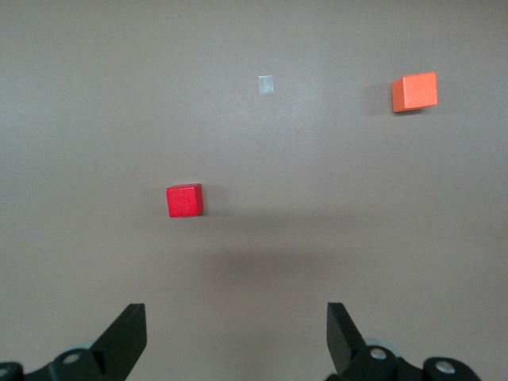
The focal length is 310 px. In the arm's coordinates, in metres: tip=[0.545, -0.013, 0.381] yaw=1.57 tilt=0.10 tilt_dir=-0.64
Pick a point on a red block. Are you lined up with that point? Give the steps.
Red block: at (184, 198)
Going straight down, the gripper lands at: (263, 192)
Gap right in the picture ≈ -0.128 m
Gap up in the picture ≈ 0.000 m
Picture right, in the arm's axes = (cos(yaw), sin(yaw)) = (cos(1.57), sin(1.57)) = (0.001, 1.000)
Picture up, in the arm's axes = (-sin(yaw), cos(yaw)) = (-1.000, 0.001)
Move = gap right × picture right + gap up × picture up = -0.128 × (0.001, 1.000) + 0.000 × (-1.000, 0.001) = (0.000, -0.128) m
New position = tip + move = (0.545, -0.013) + (0.000, -0.128) = (0.545, -0.141) m
Distance to move = √(0.000² + (-0.128)²) = 0.128 m
Lined up (within 0.02 m)? 0.128 ≥ 0.02, so no
